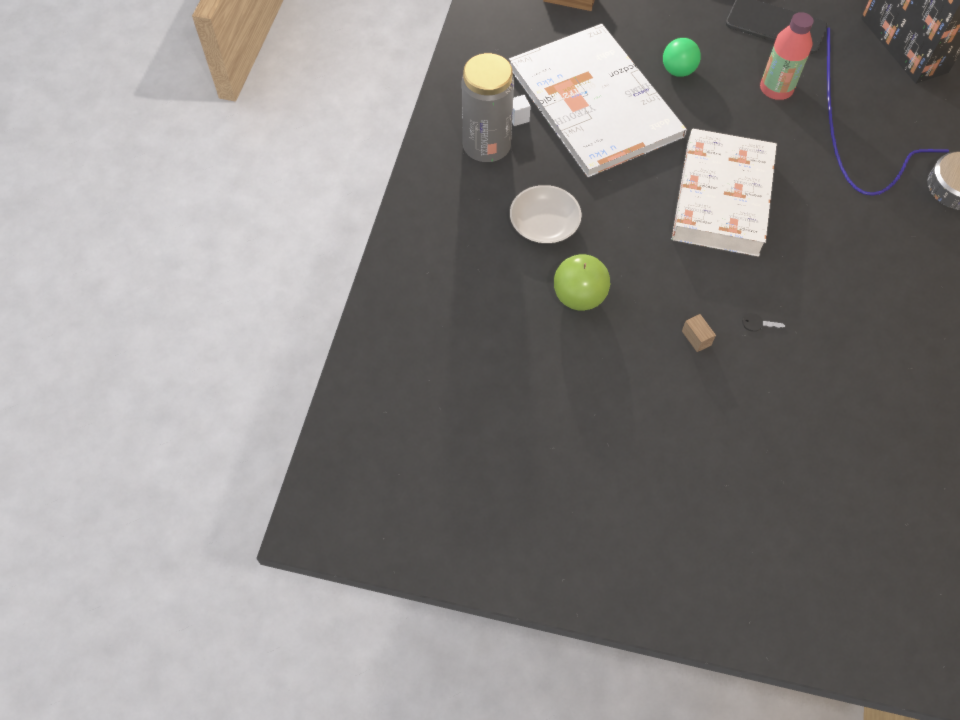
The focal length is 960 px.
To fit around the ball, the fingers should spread 0.06 meters.
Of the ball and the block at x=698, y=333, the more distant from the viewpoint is the ball.
